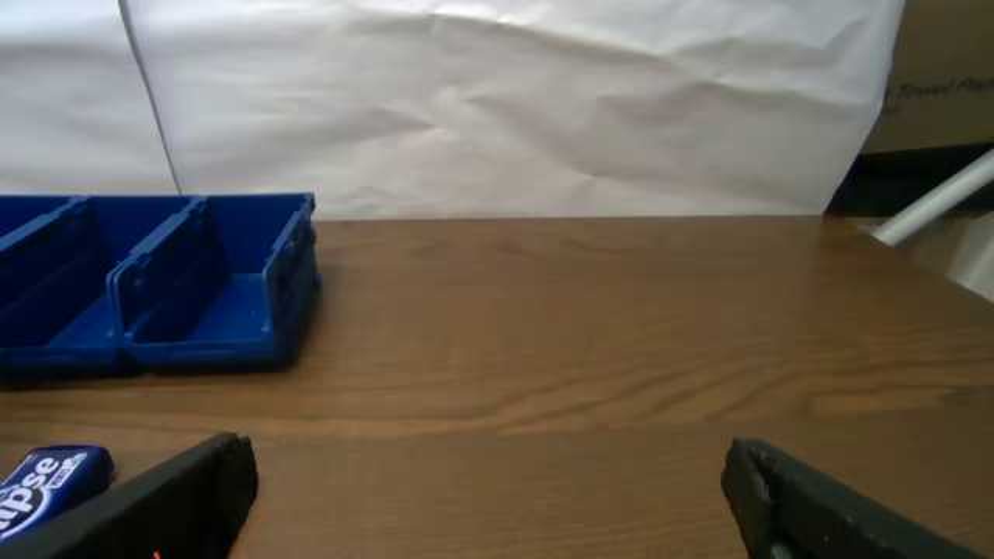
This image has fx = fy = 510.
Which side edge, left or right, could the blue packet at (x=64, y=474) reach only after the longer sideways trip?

right

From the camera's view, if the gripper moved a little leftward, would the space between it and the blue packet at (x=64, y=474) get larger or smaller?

smaller

